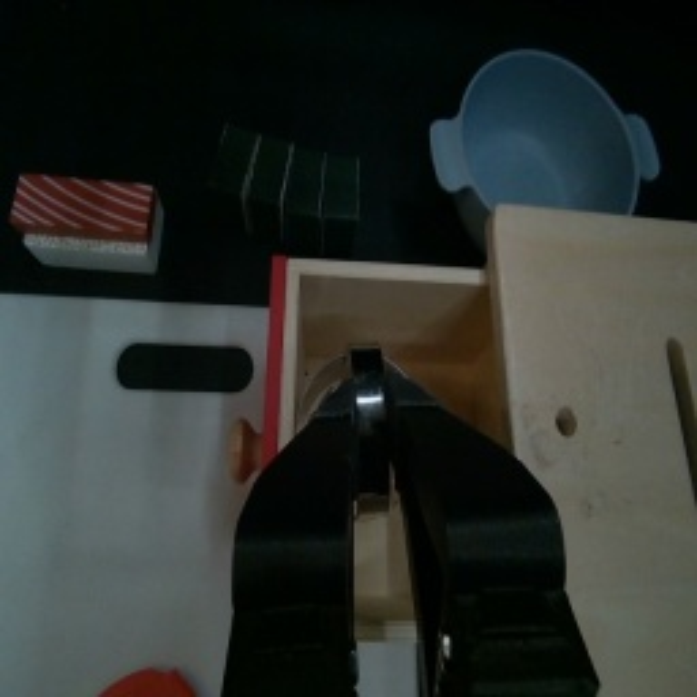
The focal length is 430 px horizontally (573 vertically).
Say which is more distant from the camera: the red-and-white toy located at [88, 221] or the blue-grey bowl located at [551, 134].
the blue-grey bowl
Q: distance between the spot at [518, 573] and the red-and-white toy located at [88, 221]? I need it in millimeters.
288 millimeters
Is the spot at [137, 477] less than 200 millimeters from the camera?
nope
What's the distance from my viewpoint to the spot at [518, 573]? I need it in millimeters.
71 millimeters
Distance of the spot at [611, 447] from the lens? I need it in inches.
6.4 inches
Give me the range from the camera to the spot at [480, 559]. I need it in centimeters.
7.0 centimeters
